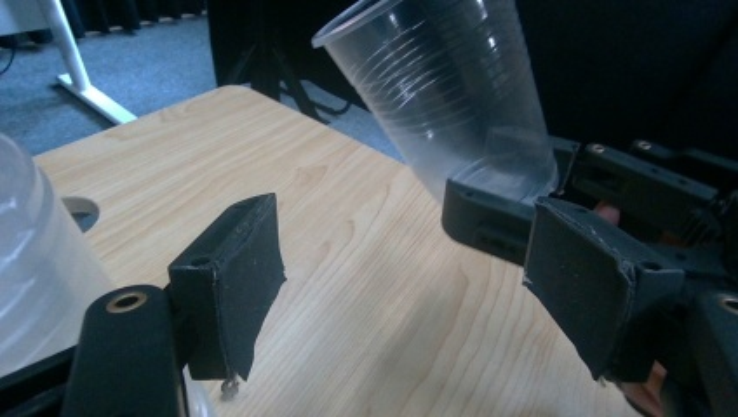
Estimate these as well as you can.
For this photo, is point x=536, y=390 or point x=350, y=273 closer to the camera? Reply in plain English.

It's point x=536, y=390.

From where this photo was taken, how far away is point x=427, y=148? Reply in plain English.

The camera is 13.8 centimetres from point x=427, y=148.

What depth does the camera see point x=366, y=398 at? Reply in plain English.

21.8 centimetres, roughly.

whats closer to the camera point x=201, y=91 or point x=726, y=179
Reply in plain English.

Point x=726, y=179, by the look of it.

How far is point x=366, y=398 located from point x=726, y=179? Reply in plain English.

Roughly 20.0 centimetres.

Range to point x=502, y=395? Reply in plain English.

23.2 centimetres from the camera.

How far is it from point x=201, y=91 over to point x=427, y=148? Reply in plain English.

Somewhere around 166.5 centimetres.

